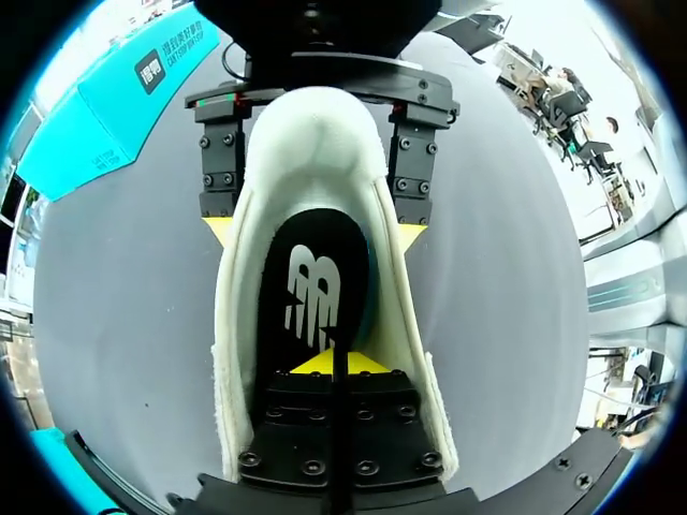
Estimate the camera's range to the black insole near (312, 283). 11.4 cm
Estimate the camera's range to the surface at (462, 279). 17.5 cm
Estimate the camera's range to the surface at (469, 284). 17.5 cm
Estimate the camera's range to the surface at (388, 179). 10.5 cm
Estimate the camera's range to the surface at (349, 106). 6.1 cm
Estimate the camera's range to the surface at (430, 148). 9.4 cm
